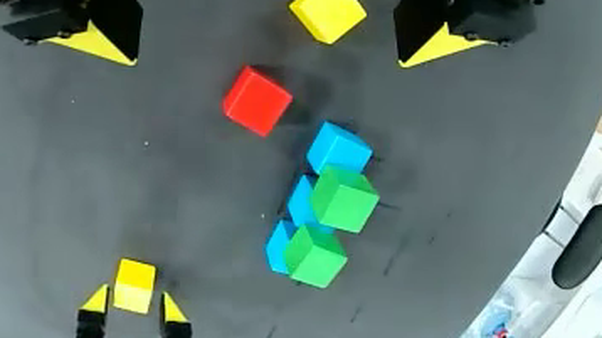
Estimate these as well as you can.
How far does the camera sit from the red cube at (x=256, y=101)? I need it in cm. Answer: 20.4 cm
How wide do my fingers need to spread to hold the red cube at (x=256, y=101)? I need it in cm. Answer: 3.4 cm
